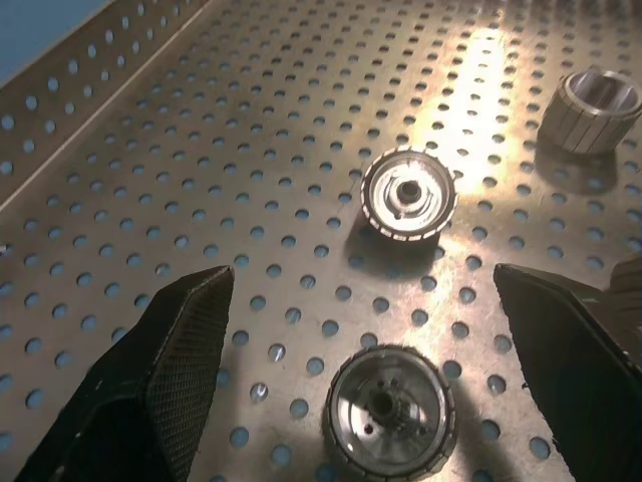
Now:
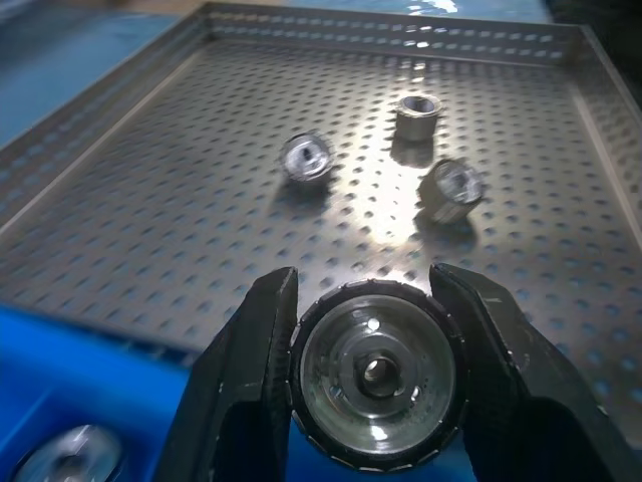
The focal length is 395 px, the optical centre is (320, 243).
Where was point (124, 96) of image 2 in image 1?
[139, 40]
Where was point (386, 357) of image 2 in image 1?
moved
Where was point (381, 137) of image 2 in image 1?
[521, 135]
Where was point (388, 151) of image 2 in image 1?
[534, 163]
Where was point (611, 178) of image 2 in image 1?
out of view
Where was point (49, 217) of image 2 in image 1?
[15, 237]
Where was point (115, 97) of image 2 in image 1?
[125, 42]
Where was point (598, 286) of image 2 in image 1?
out of view
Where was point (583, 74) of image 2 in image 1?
out of view
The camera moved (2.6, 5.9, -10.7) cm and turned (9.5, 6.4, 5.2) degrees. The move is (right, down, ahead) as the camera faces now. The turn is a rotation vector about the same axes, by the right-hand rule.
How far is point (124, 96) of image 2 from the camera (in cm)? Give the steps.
Same point in image 1: (139, 40)
Lens distortion: small
Without the rotation = (139, 40) rotated by (-9.5, -6.4, -5.2) degrees = (82, 126)
Disparity in x = 82 − 124 = -42 px
Pixels from centre = 82 − 320 = -238 px
Depth = (focal length × move right − pixels from centre × move ahead) / disparity = (395 × 2.6 − (-238) × (-10.7)) / (-42) = (1027 − 2546.6) / (-42) = -1519.6 / (-42) = 36.2 cm
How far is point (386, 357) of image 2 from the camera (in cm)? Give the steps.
Same point in image 1: it moved, so can't triangulate
Depth by eye ≈ 8.2 cm
